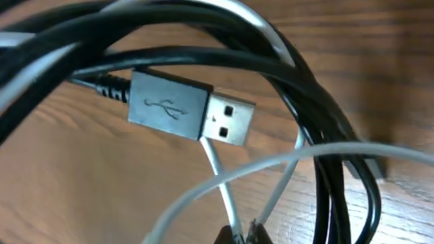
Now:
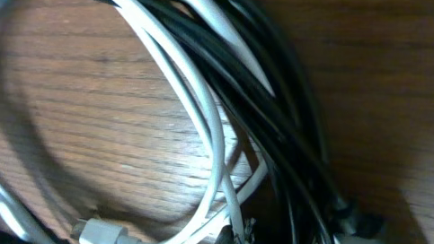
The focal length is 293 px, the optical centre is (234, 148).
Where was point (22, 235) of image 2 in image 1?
out of view
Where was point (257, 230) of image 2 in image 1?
on the gripper
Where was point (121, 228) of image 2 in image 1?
out of view
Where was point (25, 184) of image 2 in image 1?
out of view
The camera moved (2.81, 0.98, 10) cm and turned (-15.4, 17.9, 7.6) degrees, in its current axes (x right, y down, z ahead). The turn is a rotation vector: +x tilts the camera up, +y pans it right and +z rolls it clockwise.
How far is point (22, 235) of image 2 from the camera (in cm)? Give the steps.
In image 1: out of view, so can't triangulate
Depth ≈ 12.9 cm
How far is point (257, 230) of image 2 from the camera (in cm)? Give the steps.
In image 1: it moves with the camera, so can't triangulate
Depth ≈ 9.2 cm
